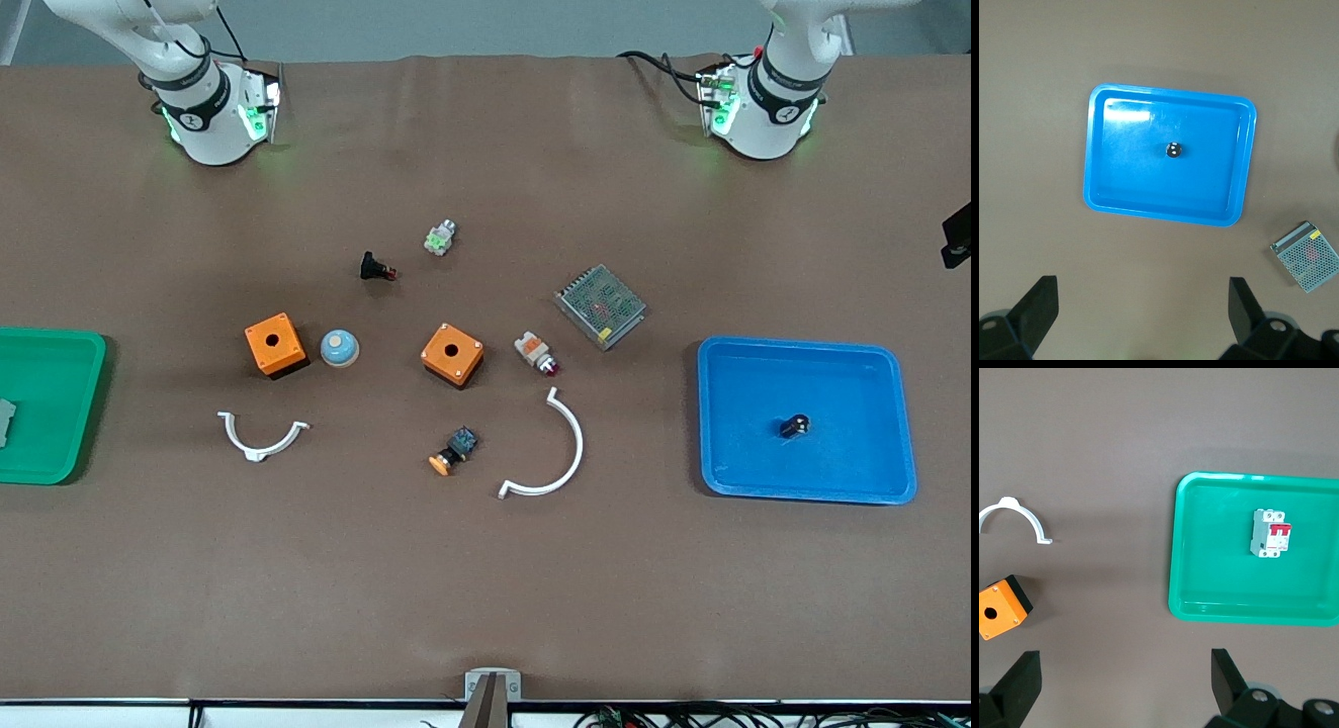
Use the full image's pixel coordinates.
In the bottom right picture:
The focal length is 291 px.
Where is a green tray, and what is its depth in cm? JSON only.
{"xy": [1218, 585], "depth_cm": 54.0}
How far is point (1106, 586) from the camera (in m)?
0.539
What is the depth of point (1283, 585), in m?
0.542
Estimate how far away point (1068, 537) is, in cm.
51.8
